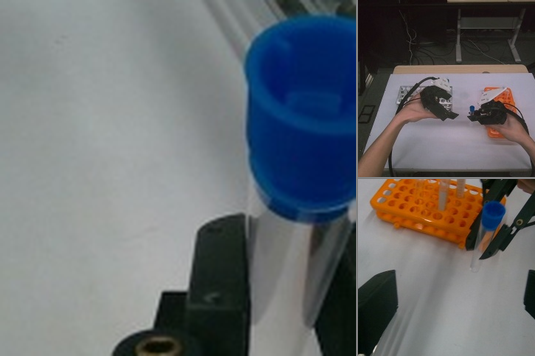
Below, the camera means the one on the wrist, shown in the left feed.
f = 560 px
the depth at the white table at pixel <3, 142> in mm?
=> 289 mm
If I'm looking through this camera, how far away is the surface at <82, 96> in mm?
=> 300 mm
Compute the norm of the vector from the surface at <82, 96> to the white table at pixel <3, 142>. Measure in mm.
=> 46 mm
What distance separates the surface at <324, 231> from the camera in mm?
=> 67 mm
